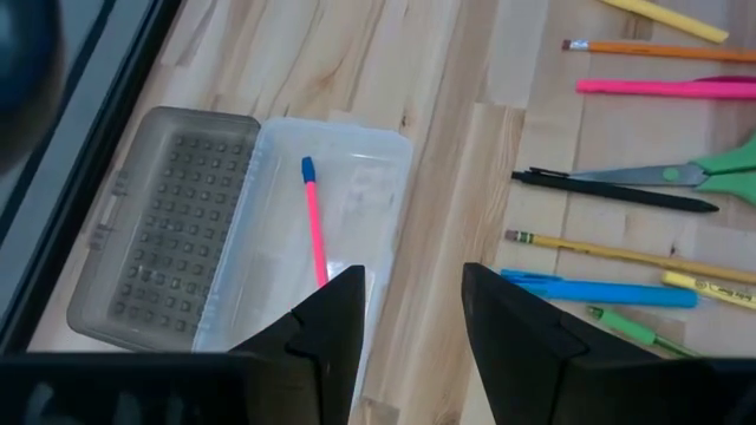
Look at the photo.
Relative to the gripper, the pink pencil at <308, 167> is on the left.
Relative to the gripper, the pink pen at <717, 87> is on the right.
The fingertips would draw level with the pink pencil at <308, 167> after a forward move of 23.7 cm.
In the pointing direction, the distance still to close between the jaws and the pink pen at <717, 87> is 21.3 cm.
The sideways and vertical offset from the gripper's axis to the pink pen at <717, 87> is 24.9 cm to the right and 4.9 cm up.
